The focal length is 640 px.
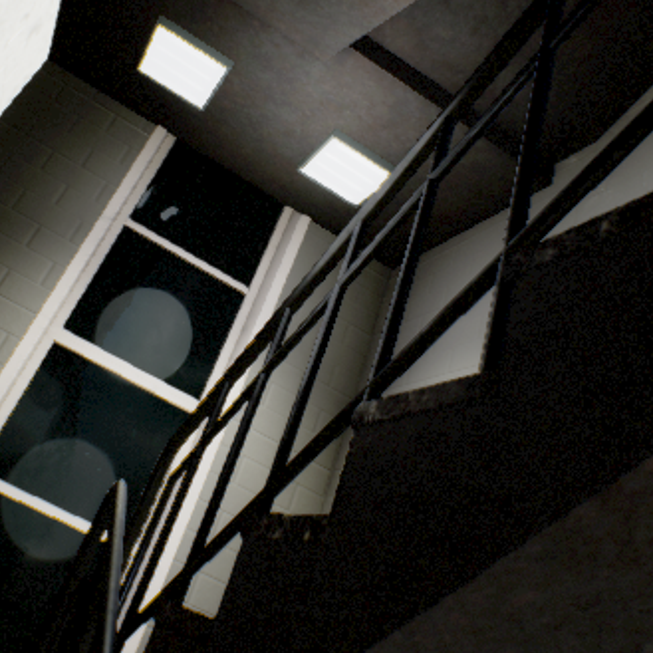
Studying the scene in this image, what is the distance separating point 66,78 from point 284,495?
3.13 metres

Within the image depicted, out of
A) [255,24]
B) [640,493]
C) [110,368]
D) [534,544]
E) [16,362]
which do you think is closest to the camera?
[640,493]

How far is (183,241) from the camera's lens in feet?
14.5

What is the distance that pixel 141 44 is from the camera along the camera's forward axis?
11.9ft

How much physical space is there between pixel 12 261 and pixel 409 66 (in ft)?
8.51

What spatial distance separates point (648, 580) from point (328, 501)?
12.0 ft

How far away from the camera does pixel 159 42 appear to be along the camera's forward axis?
351 centimetres

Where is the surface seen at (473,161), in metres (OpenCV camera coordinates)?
(0.86, -1.00, 3.74)

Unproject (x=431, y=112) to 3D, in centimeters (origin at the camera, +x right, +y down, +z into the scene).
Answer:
(58, -122, 348)

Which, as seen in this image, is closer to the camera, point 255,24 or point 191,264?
point 255,24

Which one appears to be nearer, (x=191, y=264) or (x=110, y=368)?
(x=110, y=368)

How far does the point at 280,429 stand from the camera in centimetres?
428

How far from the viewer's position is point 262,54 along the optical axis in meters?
3.43

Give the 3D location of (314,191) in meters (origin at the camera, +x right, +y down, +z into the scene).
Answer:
(-0.10, -0.99, 4.45)

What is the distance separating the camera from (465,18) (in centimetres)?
312

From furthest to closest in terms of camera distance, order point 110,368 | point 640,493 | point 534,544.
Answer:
point 110,368 → point 534,544 → point 640,493

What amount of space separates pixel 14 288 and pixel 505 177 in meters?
2.98

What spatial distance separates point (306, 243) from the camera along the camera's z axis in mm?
4724

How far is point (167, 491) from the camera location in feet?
6.56

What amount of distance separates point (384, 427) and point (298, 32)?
261 cm

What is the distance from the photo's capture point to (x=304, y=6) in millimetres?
2651

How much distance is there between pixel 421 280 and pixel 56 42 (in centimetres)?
299

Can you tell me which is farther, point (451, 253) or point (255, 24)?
point (451, 253)
